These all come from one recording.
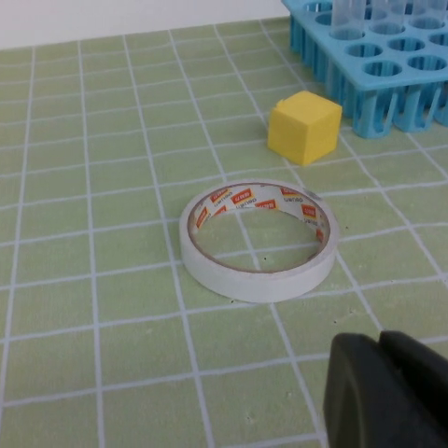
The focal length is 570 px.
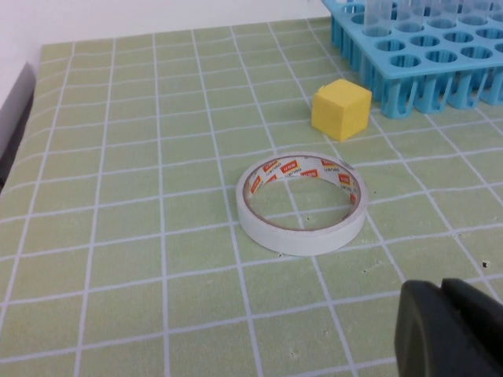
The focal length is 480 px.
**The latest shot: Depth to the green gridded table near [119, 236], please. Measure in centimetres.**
33.6

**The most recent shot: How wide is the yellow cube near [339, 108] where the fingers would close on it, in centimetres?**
5.1

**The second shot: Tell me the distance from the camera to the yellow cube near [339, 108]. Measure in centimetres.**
39.4

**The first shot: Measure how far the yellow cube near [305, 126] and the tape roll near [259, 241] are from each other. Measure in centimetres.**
9.4

